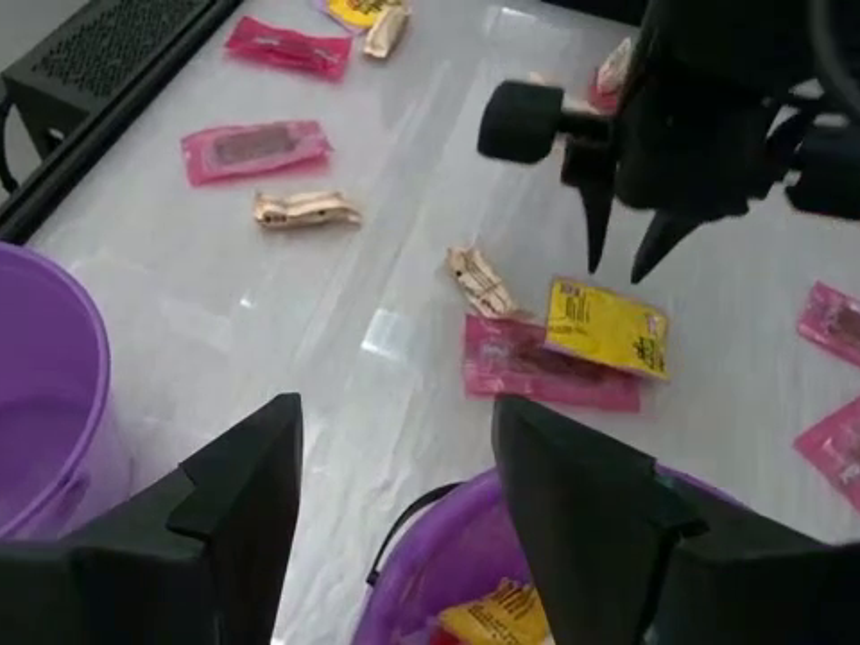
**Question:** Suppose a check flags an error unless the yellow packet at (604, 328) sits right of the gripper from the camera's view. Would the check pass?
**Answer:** yes

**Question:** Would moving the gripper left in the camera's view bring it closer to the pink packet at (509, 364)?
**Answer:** no

